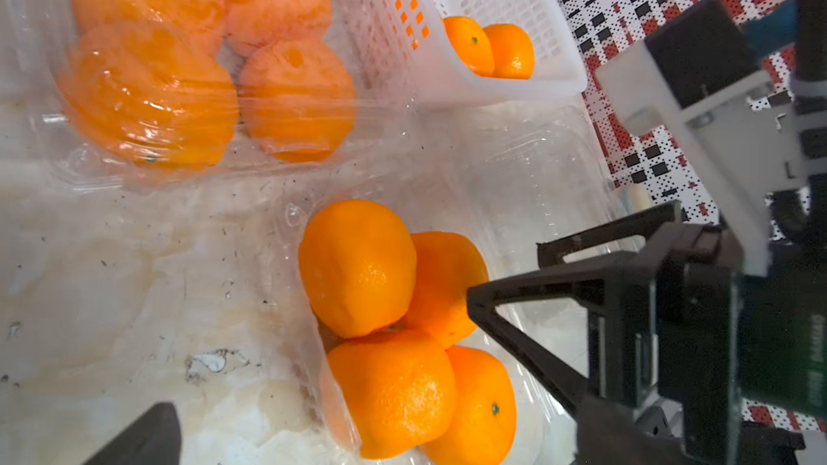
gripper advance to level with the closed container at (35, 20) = 17 centimeters
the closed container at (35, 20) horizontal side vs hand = Left
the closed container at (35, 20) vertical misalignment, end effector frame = Up: 7 centimeters
